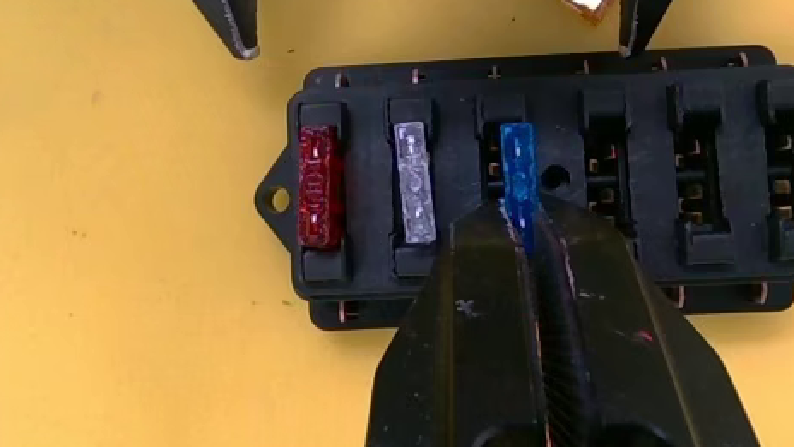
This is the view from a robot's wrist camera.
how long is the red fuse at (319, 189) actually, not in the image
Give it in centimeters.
Probably 1.9 centimeters.
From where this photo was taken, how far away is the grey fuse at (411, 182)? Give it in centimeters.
10.7 centimeters or so.
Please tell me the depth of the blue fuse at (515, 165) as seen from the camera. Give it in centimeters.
I'd estimate 10.2 centimeters.
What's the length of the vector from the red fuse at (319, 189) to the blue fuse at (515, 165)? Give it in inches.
About 1.2 inches.
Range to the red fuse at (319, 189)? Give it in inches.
4.2 inches or so.
